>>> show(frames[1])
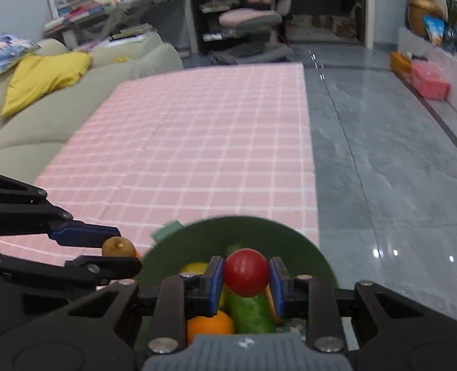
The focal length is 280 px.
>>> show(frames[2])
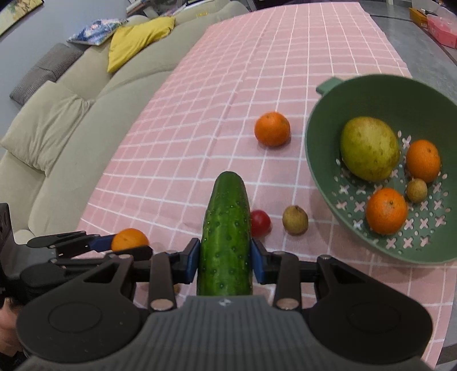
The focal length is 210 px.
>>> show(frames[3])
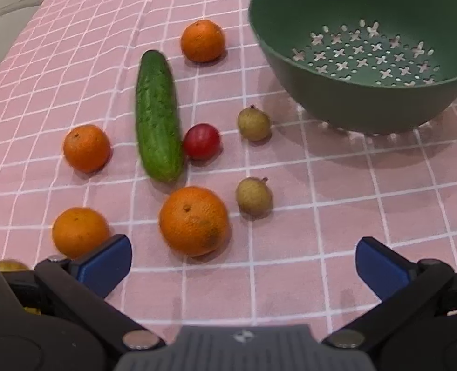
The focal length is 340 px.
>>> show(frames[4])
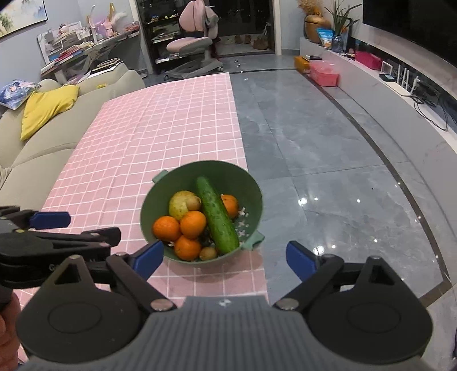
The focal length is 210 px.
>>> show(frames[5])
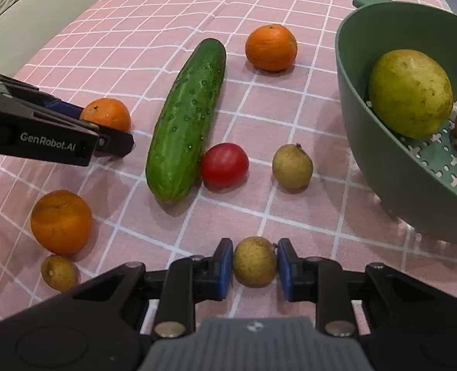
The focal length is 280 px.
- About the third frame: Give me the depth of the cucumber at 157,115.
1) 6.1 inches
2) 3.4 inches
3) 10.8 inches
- 3
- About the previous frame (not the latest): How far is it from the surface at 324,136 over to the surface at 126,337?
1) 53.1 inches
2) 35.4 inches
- 1
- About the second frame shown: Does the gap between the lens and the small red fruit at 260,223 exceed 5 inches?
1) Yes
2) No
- 1
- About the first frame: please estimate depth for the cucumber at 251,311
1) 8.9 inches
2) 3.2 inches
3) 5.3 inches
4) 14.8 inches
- 1
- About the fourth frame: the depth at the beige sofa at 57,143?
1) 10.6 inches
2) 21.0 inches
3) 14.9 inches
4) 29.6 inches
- 4
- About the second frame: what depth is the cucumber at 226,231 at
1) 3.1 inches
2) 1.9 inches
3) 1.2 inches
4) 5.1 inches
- 4
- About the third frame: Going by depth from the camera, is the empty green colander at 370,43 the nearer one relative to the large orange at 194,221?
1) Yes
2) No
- 2
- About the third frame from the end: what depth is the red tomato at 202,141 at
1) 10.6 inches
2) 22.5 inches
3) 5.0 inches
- 1
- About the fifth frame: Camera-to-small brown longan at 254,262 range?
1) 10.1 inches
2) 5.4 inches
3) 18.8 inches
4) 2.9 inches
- 2
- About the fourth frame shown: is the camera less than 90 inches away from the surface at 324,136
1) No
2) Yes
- 2
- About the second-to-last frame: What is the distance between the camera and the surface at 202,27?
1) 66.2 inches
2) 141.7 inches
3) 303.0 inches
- 1
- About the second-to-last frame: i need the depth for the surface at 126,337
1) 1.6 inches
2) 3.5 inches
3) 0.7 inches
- 1
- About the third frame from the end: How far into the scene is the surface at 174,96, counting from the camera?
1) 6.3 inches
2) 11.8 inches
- 2
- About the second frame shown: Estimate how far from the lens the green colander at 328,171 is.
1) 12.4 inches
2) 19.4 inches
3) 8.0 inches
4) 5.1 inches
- 3
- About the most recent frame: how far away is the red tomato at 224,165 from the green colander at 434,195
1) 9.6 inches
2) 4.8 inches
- 2
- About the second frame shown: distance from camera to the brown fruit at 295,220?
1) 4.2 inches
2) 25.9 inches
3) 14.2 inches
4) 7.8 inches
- 4
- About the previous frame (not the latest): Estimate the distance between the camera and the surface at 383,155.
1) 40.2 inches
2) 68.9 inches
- 1
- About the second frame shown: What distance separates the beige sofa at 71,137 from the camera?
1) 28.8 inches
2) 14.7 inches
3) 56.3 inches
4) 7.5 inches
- 1
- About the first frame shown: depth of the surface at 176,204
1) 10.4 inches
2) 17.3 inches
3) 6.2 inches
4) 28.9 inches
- 2
